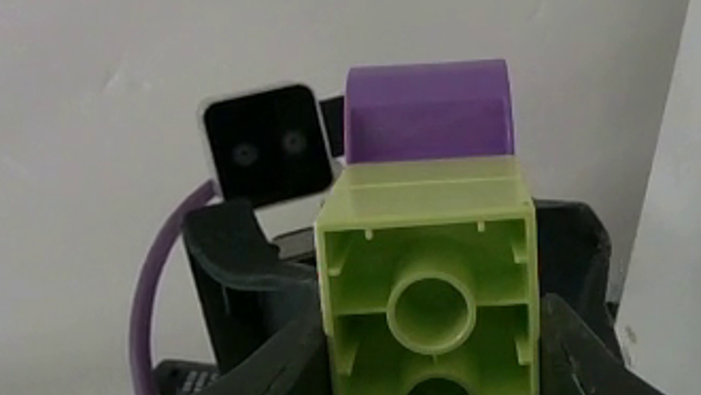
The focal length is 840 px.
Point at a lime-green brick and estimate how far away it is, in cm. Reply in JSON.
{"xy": [430, 285], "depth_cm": 12.8}
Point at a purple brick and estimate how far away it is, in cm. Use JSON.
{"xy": [411, 111], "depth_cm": 16.1}
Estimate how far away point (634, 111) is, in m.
0.730
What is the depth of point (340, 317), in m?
0.123
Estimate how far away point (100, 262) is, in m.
0.727
